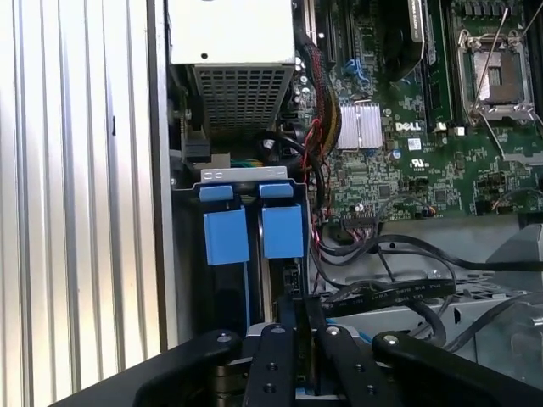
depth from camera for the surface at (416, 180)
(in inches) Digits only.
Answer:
12.8
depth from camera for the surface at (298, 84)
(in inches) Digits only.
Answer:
12.5
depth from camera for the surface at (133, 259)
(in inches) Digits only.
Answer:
12.2
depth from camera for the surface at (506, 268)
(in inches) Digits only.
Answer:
10.7
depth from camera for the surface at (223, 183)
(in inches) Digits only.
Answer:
6.8
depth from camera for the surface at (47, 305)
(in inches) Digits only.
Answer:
11.6
